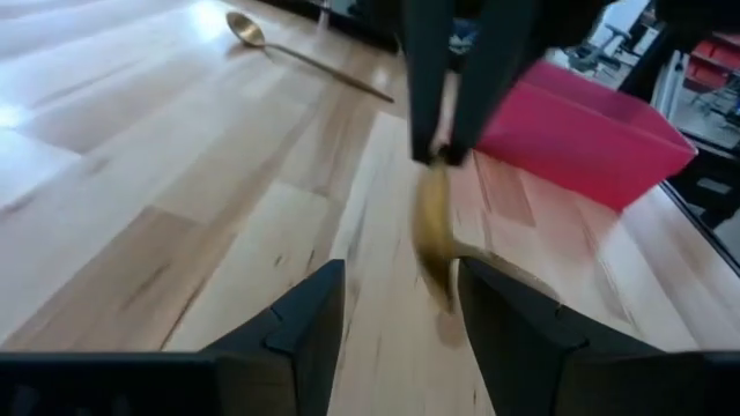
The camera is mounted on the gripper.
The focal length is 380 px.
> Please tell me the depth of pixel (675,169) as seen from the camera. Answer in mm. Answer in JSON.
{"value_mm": 289}
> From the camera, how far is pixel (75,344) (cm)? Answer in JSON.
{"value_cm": 12.2}
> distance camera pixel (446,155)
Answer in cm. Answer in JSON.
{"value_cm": 8.6}
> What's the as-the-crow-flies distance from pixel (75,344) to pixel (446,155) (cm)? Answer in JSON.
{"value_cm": 13.3}
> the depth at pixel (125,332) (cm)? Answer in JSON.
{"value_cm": 13.0}
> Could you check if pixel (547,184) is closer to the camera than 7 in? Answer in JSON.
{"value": false}
